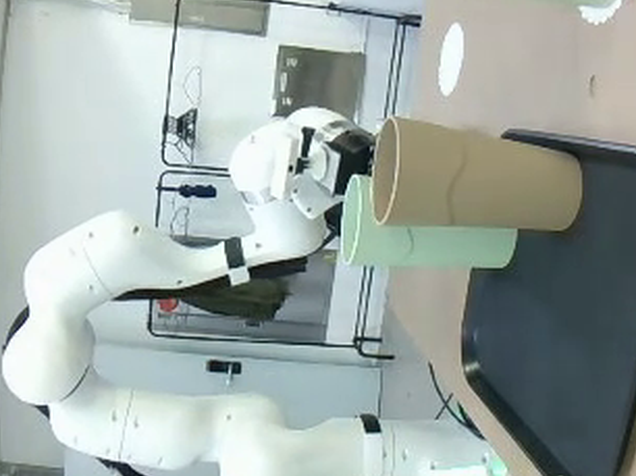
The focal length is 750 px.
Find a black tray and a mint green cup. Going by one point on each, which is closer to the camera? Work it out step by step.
Black tray: at (560, 327), depth ≈ 60.1 cm
Mint green cup: at (371, 244), depth ≈ 67.5 cm
Comparison: 60.1 < 67.5
Closer to the camera: black tray
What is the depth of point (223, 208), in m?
4.287
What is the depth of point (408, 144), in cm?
54.1
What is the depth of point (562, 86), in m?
0.622
